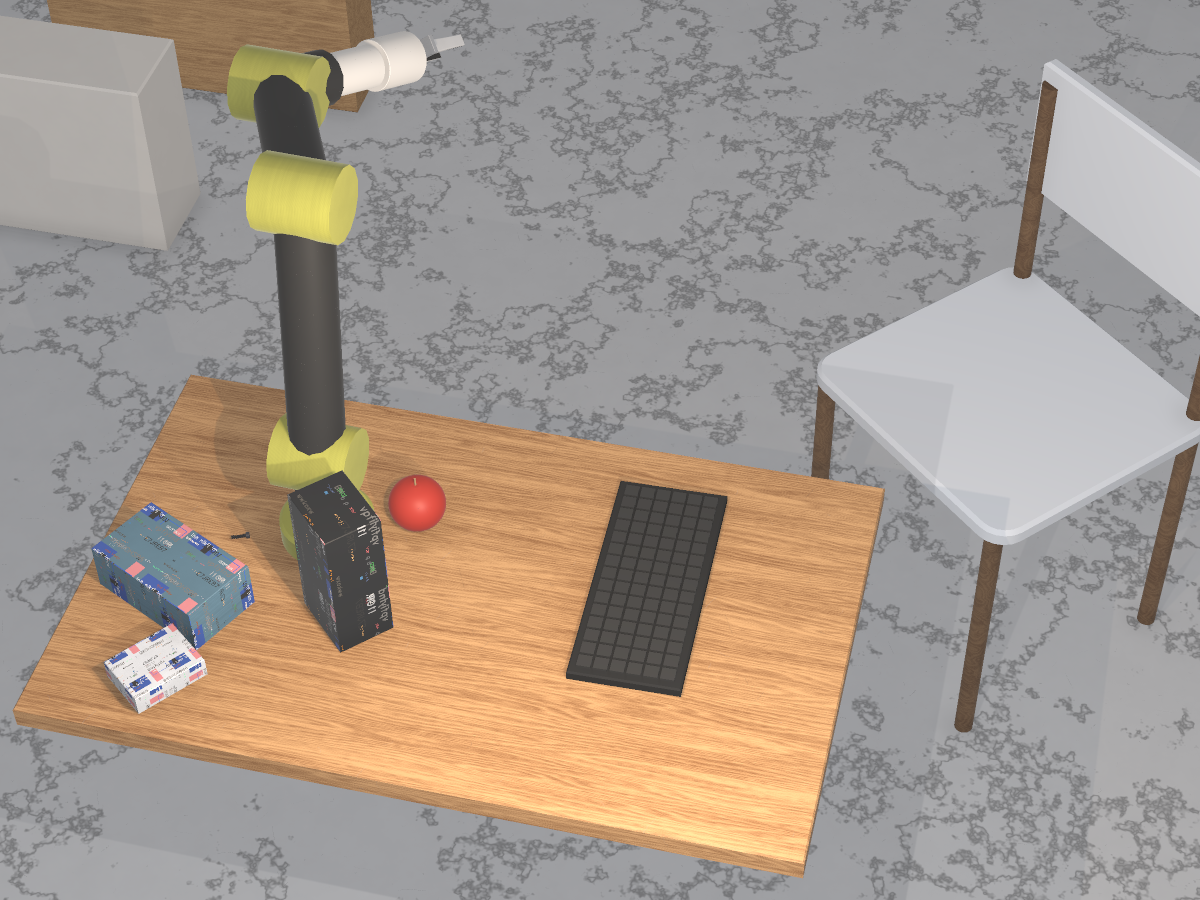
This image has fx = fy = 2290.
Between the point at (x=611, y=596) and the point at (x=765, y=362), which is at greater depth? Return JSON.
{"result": "point at (x=765, y=362)"}

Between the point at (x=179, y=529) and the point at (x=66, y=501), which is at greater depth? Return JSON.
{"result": "point at (x=66, y=501)"}

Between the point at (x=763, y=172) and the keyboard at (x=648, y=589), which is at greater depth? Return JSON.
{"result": "point at (x=763, y=172)"}

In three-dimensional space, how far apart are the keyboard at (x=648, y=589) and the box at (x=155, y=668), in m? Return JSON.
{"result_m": 0.6}

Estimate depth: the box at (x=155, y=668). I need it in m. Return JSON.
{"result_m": 2.5}

